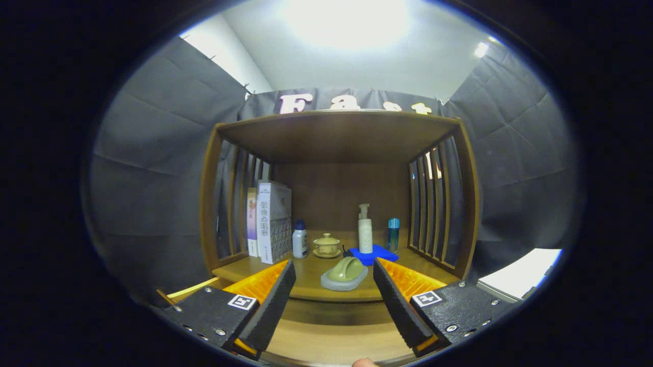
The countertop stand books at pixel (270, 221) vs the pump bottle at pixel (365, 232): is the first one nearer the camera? yes
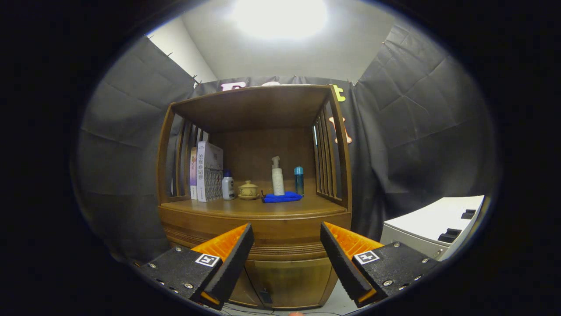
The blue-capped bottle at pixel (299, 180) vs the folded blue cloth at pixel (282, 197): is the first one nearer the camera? no
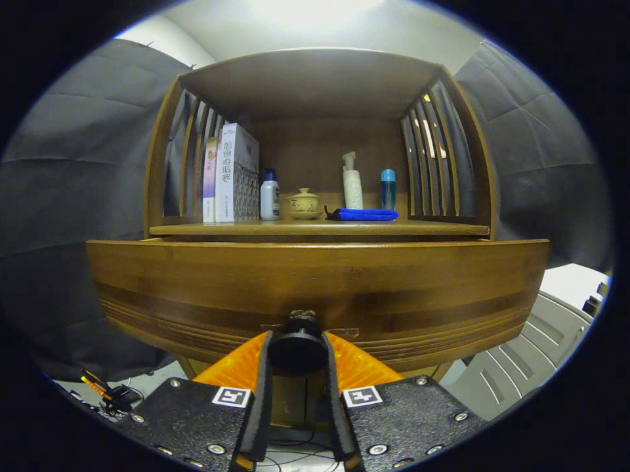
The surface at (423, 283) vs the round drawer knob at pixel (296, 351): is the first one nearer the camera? no
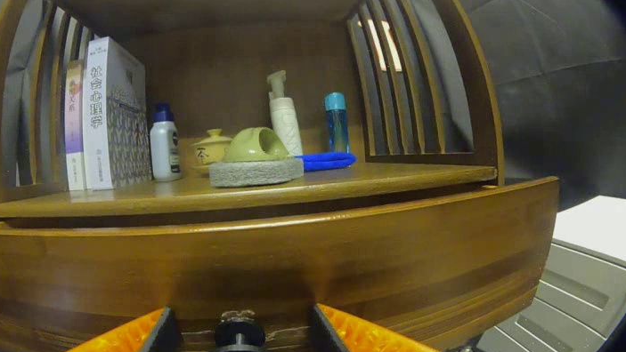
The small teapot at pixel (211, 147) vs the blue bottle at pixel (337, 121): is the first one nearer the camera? yes
